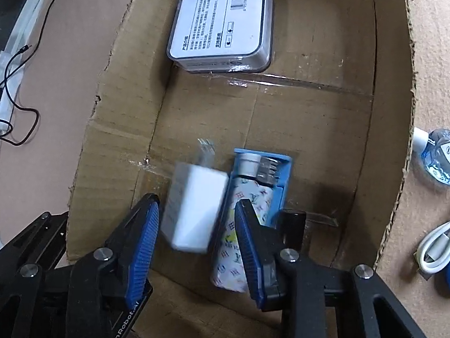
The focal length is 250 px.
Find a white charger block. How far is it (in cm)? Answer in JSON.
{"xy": [195, 209], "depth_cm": 14.0}
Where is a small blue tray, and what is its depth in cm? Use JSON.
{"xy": [281, 174], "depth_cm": 14.2}
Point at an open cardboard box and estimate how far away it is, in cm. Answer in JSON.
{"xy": [396, 86], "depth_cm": 8.8}
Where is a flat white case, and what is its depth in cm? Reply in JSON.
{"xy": [221, 24], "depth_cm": 15.5}
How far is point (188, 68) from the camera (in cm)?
18.0
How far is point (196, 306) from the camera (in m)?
0.150
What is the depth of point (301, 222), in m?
0.125
